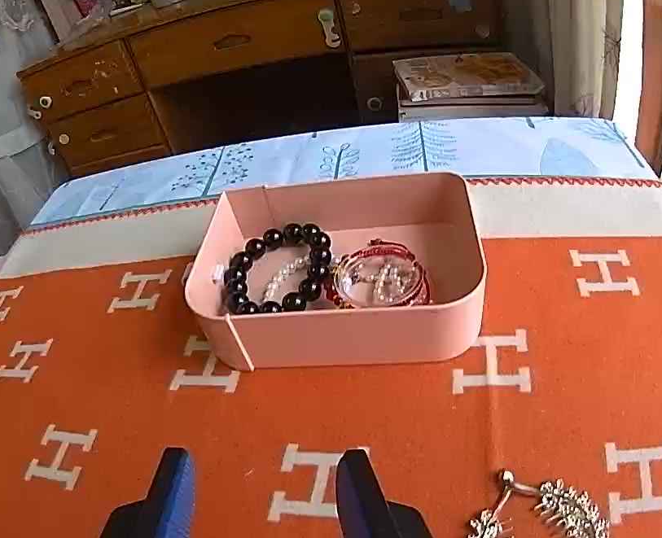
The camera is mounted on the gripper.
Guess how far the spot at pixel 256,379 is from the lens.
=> 29.3 centimetres
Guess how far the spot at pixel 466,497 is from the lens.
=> 21.7 centimetres
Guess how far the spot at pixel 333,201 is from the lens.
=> 36.5 centimetres
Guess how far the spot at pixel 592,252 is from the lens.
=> 32.4 centimetres
